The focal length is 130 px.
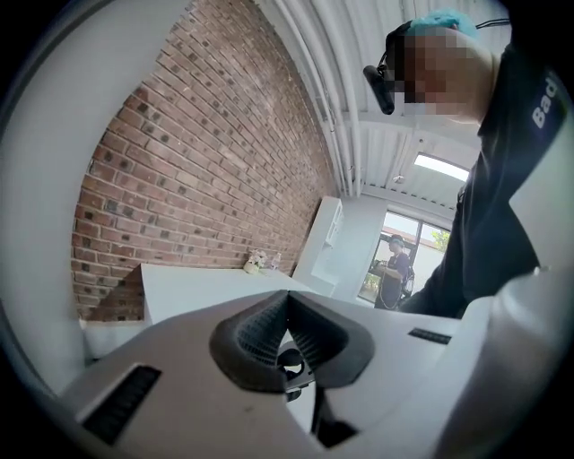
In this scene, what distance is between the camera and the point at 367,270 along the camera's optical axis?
2.707m

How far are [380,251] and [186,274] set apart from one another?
3575mm

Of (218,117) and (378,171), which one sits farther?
(378,171)

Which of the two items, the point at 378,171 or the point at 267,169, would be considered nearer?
the point at 267,169

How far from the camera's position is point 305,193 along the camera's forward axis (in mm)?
1667

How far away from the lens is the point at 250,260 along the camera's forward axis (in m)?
1.027

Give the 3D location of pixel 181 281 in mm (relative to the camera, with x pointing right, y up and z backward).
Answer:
(-510, -260, -529)

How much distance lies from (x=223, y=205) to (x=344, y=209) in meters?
2.988

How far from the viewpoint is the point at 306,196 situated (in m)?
1.715

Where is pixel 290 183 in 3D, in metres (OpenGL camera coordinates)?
(0.024, 0.439, -1.315)

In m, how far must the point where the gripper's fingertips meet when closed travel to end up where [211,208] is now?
0.769

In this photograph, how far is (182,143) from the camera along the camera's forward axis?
1.551 feet

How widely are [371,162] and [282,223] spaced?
2.277 meters

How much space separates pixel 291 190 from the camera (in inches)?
54.37

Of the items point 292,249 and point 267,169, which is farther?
point 292,249

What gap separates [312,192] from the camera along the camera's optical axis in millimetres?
1850

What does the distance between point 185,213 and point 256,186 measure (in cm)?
52.4

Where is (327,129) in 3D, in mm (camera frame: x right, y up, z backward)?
(536, 1308, -1544)

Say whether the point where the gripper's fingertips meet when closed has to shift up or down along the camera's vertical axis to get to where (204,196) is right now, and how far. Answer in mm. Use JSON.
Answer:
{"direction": "up", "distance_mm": 219}

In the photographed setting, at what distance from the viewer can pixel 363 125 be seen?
1.391 m

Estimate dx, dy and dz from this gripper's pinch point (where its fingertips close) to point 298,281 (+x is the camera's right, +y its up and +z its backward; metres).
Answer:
(0.148, -0.752, -1.823)

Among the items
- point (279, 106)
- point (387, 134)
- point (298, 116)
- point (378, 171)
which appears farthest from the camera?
point (378, 171)

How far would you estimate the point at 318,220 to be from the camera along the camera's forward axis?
2.045m

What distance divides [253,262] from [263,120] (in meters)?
1.052

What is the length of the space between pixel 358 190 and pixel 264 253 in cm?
267.7

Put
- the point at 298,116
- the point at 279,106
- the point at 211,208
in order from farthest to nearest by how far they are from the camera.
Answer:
1. the point at 298,116
2. the point at 279,106
3. the point at 211,208

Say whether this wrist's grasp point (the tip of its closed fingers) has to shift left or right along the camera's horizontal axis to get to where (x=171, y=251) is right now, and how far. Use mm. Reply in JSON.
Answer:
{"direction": "left", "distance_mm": 616}
